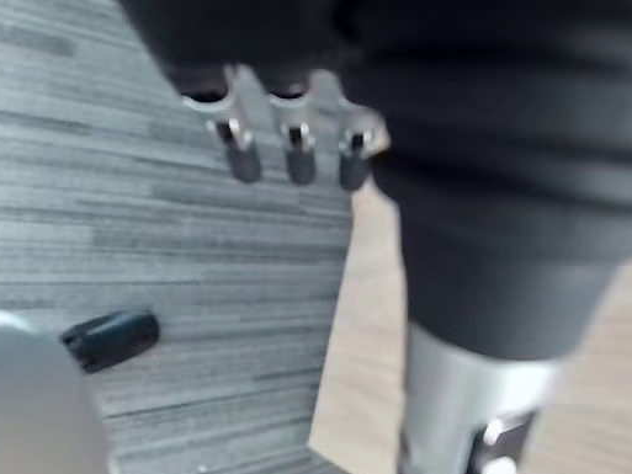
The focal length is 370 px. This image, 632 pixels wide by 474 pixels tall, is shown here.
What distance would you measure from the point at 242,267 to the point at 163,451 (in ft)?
0.939

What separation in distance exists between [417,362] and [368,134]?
84 millimetres

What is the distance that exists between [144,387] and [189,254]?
20.0 cm

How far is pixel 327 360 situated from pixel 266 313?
0.143 metres

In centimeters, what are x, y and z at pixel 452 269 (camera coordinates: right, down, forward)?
(2.0, 0.5, 5.4)

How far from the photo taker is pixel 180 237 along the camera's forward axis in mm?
605

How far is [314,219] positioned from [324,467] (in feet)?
1.440

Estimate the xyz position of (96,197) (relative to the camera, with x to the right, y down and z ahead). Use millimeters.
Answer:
(-312, -55, 568)

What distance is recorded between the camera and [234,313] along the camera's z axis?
61.4 centimetres

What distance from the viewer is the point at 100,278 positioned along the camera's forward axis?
1.797ft

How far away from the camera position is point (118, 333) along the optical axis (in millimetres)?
512

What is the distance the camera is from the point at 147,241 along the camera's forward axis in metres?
0.583

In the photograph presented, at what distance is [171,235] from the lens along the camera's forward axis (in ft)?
1.968

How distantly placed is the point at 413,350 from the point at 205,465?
60.6cm

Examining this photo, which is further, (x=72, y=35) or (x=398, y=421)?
(x=72, y=35)

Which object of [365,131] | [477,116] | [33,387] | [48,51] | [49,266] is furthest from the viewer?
[48,51]

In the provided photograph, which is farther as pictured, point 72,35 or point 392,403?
point 72,35

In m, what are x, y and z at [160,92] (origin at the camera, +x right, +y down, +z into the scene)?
(-0.247, -0.230, 0.638)

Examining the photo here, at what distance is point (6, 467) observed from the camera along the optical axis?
0.122 meters

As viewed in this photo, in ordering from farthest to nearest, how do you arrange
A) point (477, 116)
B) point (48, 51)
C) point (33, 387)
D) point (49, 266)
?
point (48, 51) > point (49, 266) > point (33, 387) > point (477, 116)

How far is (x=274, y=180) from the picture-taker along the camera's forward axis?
695 mm

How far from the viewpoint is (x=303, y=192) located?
718mm

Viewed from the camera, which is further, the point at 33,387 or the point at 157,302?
the point at 157,302
